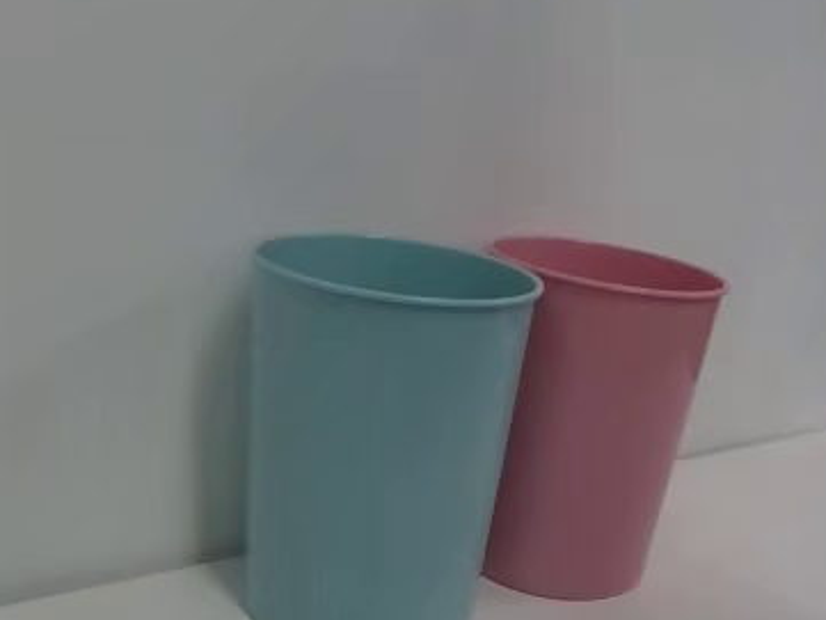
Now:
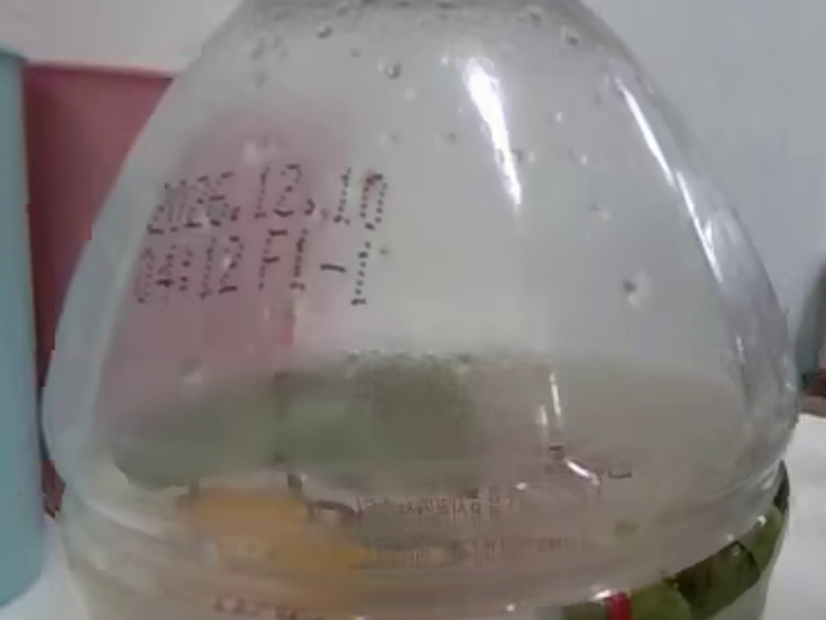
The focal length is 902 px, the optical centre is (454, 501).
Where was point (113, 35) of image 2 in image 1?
[554, 202]
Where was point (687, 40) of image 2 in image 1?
out of view
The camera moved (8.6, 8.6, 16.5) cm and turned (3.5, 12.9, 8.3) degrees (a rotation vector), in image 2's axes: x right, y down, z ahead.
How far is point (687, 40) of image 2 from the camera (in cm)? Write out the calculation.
Same point in image 1: out of view, so can't triangulate
Depth ≈ 97.2 cm
